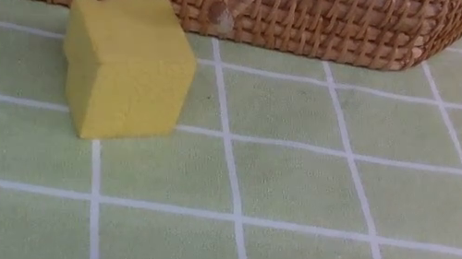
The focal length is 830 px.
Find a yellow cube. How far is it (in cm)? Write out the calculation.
Position in the image: (129, 52)
Opposite edges: (68, 67), (195, 67)
Size in the image = 195 - 68 = 127 px
Actual size ~ 4.3 cm
Distance from the camera = focal length * actual size / size in the image = 830 * 4.3 / 127 = 28.1 cm
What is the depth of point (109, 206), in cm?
26.8
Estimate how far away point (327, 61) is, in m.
0.359
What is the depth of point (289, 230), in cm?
28.3
